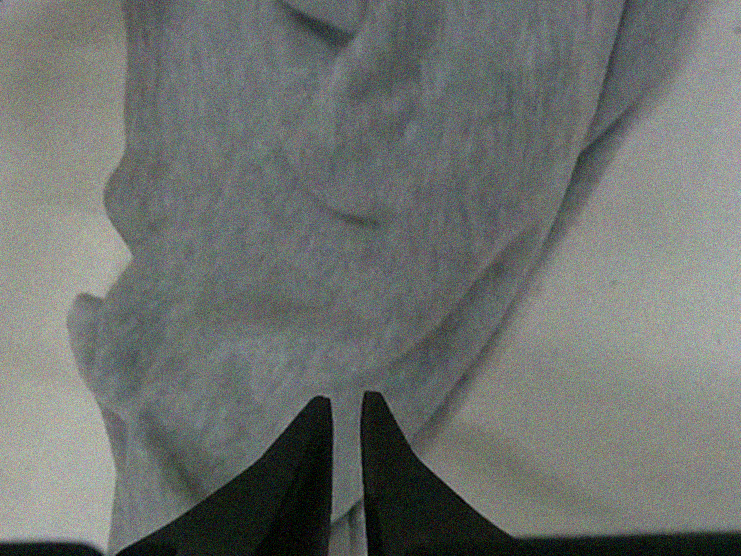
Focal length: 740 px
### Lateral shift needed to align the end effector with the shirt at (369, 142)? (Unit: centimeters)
0.5 centimetres right.

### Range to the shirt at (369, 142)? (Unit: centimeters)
17.4 centimetres.

